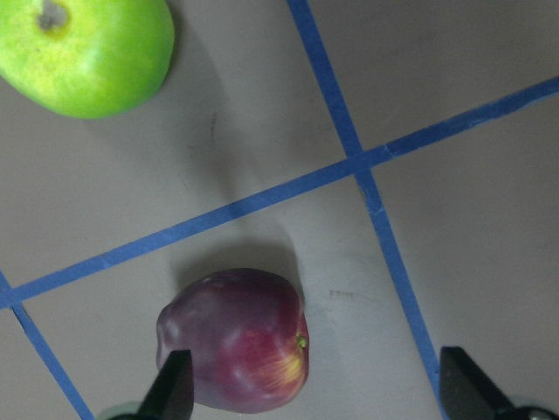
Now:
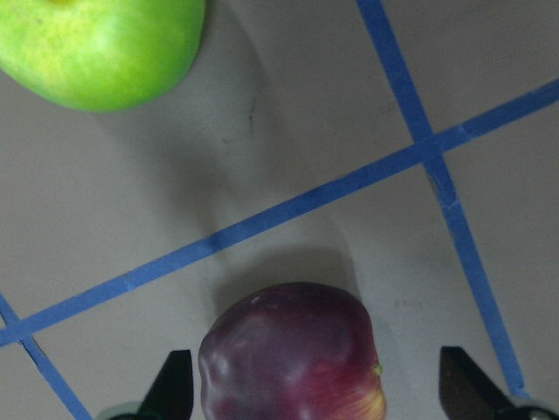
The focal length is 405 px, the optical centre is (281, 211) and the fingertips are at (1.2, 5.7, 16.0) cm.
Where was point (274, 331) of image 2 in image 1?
[217, 304]
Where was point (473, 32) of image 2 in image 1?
[396, 69]
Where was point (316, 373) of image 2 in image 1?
[246, 337]
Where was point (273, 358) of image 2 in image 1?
[214, 325]
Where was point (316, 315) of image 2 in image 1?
[252, 293]
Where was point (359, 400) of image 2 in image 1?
[278, 361]
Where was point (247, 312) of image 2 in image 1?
[198, 289]
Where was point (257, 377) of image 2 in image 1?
[200, 340]
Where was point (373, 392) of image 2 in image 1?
[291, 356]
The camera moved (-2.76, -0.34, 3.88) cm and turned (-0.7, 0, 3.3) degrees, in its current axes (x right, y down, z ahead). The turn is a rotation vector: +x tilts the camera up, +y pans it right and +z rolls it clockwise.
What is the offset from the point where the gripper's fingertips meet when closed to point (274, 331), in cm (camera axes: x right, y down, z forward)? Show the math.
Same point in image 1: (217, 304)
Lens distortion: small
With the camera's turn undone = (217, 304) rotated by (0.7, 0, -3.3) degrees = (222, 302)
Shift in x = 222 - 274 = -52 px
Pixels from centre = 222 - 281 = -59 px
Depth = (focal length · move right - pixels from centre · move ahead) / shift = (405 · (-2.76) - (-59) · 3.88) / (-52) = (-1117.8 - (-228.92)) / (-52) = -888.88 / (-52) = 17.1 cm
Right of the camera = (x - centre x) · depth / focal length = (274 - 281) · 17.1 / 405 = -0.3 cm
Down from the camera = (y - centre y) · depth / focal length = (331 - 211) · 17.1 / 405 = 5.1 cm
From the fingertips = (right, down, depth) - fingertips = (-0.3, 5.1, 17.1) - (1.2, 5.7, 16.0) = (-1.5, -0.6, 1.1) cm
Between the fingers? maybe
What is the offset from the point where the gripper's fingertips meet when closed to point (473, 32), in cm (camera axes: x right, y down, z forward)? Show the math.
Same point in image 1: (396, 69)
Lens distortion: small
With the camera's turn undone = (396, 69) rotated by (0.7, 0, -3.3) degrees = (388, 57)
Shift in x = 388 - 473 = -85 px
Pixels from centre = 388 - 281 = 107 px
Depth = (focal length · move right - pixels from centre · move ahead) / shift = (405 · (-2.76) - 107 · 3.88) / (-85) = (-1117.8 - 415.16) / (-85) = -1532.96 / (-85) = 18.0 cm
Right of the camera = (x - centre x) · depth / focal length = (473 - 281) · 18.0 / 405 = 8.5 cm
Down from the camera = (y - centre y) · depth / focal length = (32 - 211) · 18.0 / 405 = -8.0 cm
From the fingertips = (right, down, depth) - fingertips = (8.5, -8.0, 18.0) - (1.2, 5.7, 16.0) = (7.3, -13.7, 2.0) cm
Between the fingers? no
